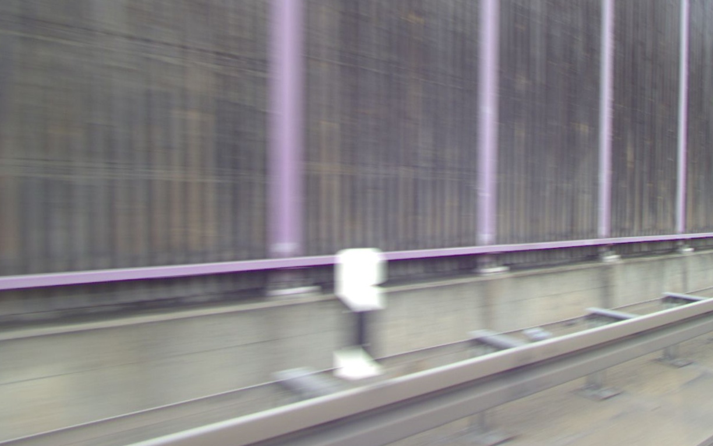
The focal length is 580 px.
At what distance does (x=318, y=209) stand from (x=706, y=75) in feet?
21.7

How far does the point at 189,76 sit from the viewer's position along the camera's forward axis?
11.2 feet

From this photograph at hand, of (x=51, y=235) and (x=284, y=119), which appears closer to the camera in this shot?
(x=51, y=235)

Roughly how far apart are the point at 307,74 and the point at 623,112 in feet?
13.7

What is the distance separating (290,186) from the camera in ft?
12.7

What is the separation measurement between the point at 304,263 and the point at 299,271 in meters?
0.10

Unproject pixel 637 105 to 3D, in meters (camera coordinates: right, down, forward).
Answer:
(3.30, -1.32, 6.50)

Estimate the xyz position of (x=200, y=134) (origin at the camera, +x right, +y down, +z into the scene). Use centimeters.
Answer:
(-91, -50, 349)

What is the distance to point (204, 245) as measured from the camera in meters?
3.54

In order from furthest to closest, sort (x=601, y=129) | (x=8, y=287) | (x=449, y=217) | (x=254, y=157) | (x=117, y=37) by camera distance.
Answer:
(x=601, y=129) → (x=449, y=217) → (x=254, y=157) → (x=117, y=37) → (x=8, y=287)

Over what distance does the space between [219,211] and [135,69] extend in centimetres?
90

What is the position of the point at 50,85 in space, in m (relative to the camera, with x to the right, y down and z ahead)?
(-1.52, -0.66, 3.02)

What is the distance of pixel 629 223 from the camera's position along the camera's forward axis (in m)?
6.53

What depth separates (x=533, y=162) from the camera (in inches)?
212

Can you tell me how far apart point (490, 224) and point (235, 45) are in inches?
105

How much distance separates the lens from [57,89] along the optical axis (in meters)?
3.03

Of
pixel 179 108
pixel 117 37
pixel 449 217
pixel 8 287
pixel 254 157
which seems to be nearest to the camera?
pixel 8 287

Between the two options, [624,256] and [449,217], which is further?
[624,256]

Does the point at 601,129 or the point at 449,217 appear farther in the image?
the point at 601,129

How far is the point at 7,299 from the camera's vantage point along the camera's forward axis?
295 centimetres

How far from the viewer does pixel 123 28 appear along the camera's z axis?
3.20m

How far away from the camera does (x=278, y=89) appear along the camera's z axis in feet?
12.4

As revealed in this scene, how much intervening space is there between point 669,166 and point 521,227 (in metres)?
3.16
